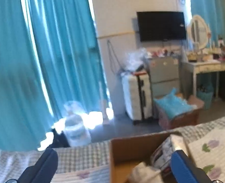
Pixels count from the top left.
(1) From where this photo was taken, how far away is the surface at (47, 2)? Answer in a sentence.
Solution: From where the picture was taken, the surface at (47, 2) is about 1.86 metres away.
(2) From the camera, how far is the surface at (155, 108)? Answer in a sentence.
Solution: Along the camera's viewing axis, the surface at (155, 108) is 1.91 metres out.
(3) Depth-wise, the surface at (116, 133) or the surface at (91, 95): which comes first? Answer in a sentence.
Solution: From the camera's viewpoint, the closer of the surface at (116, 133) and the surface at (91, 95) is the surface at (116, 133).
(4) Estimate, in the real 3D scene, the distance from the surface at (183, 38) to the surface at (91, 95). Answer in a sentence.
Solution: The straight-line distance between the surface at (183, 38) and the surface at (91, 95) is 1.60 metres.
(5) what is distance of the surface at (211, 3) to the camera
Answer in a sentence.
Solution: The surface at (211, 3) is at a depth of 1.86 metres.
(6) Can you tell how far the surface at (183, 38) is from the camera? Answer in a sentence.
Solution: The surface at (183, 38) sits 2.05 metres from the camera.
